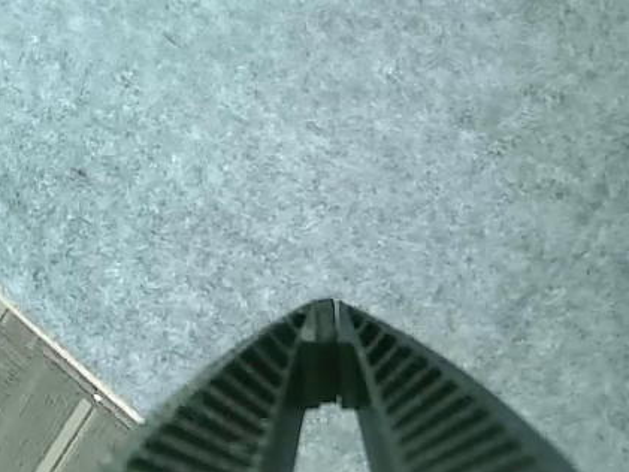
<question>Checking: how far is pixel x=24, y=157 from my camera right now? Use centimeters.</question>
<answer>36.2 centimeters</answer>
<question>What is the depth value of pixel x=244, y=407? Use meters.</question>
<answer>0.104 meters</answer>
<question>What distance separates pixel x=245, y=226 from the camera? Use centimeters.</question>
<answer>32.0 centimeters</answer>
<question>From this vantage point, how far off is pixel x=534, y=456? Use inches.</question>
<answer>3.4 inches</answer>
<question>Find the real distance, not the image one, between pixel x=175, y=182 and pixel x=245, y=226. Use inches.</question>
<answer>1.7 inches</answer>
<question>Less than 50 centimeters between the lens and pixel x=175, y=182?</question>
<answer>yes</answer>
